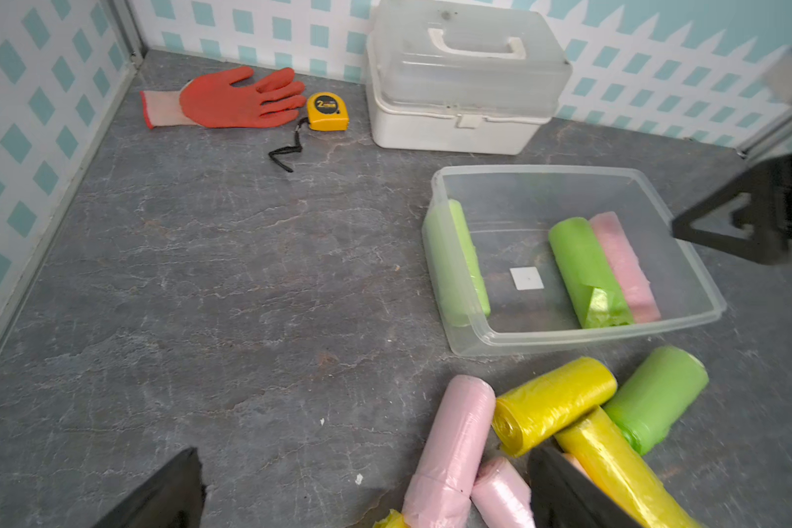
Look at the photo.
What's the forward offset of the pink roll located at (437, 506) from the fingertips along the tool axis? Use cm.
10.0cm
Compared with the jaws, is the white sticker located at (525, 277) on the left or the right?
Right
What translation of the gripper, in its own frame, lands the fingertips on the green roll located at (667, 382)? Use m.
Right by 0.335m, then down by 0.165m, then forward by 0.214m
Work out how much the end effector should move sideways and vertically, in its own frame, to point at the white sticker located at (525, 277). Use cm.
Right by 21.9cm, then down by 10.3cm
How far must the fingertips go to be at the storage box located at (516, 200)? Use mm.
426mm
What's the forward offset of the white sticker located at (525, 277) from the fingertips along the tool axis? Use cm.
33.3cm
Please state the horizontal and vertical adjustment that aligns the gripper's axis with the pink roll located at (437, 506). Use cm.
Right by 6.1cm, then down by 18.2cm
